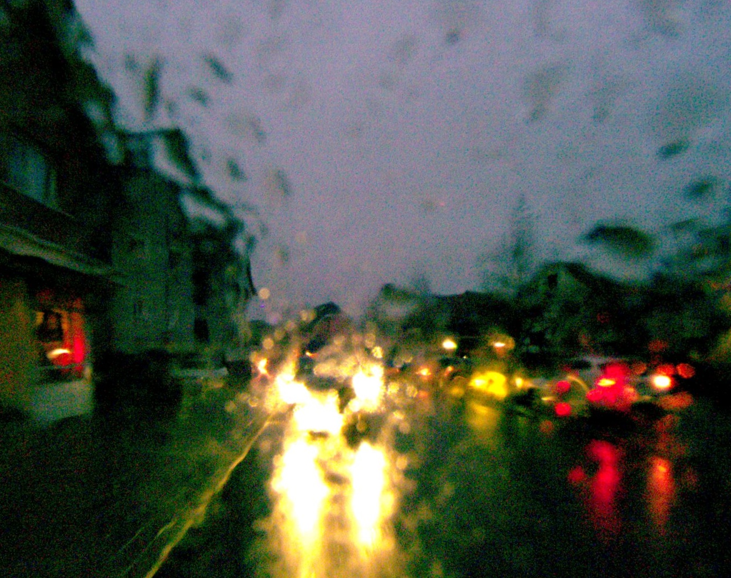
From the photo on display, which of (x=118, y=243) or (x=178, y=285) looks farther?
(x=178, y=285)

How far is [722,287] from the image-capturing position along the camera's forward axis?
3410 centimetres

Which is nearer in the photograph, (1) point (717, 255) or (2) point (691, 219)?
(1) point (717, 255)

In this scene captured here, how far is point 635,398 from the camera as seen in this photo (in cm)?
1090

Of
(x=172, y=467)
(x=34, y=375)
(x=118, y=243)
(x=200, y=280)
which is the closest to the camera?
(x=172, y=467)

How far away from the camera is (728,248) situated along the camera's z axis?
32.3m

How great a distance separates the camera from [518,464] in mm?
7492

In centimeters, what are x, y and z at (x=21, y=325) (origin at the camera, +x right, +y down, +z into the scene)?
(-675, 71, 931)

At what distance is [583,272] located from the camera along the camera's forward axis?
4763 centimetres

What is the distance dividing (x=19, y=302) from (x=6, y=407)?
2.11 metres

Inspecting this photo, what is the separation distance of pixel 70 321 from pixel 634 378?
41.8ft

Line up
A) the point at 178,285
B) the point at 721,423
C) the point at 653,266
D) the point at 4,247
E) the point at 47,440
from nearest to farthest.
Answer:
the point at 4,247 < the point at 47,440 < the point at 721,423 < the point at 178,285 < the point at 653,266

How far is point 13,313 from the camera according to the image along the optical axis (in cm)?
929

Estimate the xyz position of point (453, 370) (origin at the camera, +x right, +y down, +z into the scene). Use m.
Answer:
(3.40, 3.37, 20.32)

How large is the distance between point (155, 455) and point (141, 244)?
14226 millimetres

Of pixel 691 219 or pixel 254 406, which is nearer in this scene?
pixel 254 406

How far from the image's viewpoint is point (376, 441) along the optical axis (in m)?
9.61

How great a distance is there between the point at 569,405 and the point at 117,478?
10.1 metres

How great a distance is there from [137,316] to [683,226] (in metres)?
35.6

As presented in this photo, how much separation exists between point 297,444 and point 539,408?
22.1ft

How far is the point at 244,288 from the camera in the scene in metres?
36.1

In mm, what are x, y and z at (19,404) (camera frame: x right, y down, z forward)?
(-6768, 2228, 9059)

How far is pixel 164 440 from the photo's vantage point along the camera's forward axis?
9205 mm
